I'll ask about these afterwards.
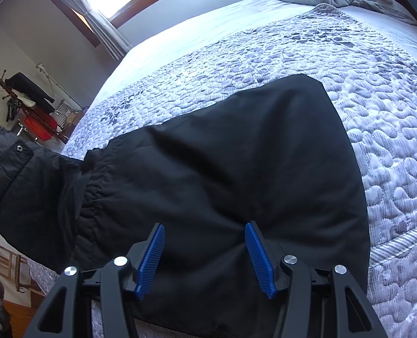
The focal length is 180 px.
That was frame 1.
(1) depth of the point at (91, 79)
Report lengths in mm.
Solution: 1803
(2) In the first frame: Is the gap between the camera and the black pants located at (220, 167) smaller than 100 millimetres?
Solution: no
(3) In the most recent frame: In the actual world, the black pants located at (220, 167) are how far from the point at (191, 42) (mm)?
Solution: 725
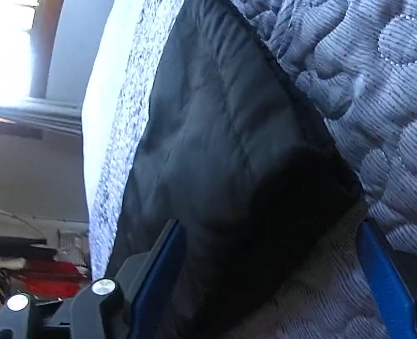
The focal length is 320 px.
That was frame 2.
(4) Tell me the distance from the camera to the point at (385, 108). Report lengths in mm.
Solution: 100
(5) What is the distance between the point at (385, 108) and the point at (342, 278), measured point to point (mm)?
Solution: 73
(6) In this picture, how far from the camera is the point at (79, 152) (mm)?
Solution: 2515
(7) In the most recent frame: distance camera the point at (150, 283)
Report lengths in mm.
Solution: 88
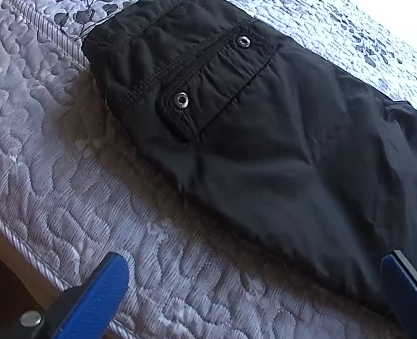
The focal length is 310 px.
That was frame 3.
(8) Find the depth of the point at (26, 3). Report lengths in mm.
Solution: 273
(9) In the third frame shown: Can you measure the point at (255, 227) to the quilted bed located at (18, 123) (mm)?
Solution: 201
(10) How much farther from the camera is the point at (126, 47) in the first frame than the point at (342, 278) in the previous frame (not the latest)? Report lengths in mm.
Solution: 1324
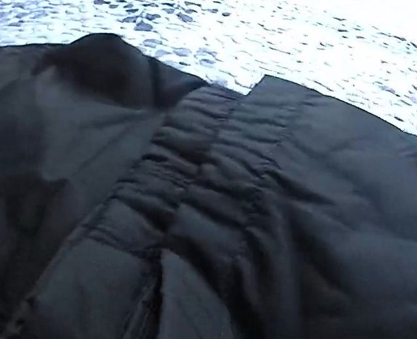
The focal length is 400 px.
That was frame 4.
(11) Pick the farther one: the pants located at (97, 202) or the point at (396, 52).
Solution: point at (396, 52)
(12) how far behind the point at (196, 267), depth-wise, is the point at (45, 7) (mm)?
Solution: 363
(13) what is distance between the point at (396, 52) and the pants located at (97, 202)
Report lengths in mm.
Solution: 506
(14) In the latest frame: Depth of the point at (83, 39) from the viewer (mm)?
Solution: 270
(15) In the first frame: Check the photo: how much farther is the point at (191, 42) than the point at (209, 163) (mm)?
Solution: 478
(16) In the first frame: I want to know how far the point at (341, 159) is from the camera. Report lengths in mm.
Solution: 109
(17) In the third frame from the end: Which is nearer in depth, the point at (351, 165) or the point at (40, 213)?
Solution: point at (351, 165)
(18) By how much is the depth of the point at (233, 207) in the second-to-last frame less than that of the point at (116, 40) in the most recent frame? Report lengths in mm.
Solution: 65
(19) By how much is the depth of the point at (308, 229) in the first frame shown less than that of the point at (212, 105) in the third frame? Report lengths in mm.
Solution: 113
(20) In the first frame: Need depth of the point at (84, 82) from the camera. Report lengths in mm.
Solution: 1809
